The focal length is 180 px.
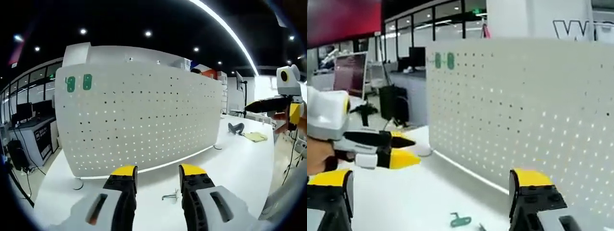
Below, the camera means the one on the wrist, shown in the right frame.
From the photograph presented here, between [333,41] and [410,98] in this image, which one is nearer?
[333,41]

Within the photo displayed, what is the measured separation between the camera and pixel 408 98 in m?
2.62

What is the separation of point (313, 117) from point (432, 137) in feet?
1.44

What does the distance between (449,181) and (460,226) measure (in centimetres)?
15.9

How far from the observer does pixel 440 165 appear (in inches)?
21.60

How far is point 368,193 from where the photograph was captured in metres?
0.39

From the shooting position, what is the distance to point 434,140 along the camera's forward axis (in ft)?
1.98

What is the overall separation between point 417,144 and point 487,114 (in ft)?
1.13

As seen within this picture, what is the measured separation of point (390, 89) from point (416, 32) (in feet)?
9.54

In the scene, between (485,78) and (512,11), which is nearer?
(485,78)

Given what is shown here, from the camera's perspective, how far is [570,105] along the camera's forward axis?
28.2 cm

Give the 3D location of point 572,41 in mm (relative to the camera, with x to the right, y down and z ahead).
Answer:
(200, -116, 246)

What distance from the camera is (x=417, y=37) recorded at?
15.482 ft

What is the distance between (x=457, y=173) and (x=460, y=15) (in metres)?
4.12

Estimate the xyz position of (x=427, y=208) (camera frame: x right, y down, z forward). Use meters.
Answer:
(-0.068, 0.223, 0.378)

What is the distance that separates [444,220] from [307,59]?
6159 mm

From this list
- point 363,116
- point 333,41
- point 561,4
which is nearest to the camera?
point 333,41

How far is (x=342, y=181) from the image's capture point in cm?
8.3

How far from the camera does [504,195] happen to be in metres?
0.42

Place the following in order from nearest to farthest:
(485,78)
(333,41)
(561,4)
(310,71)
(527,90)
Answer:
(527,90) → (485,78) → (333,41) → (561,4) → (310,71)

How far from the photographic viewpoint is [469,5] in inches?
138.76

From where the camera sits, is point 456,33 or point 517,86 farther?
point 456,33

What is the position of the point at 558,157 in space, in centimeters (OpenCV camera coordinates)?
(20.1, 8.9, 31.9)
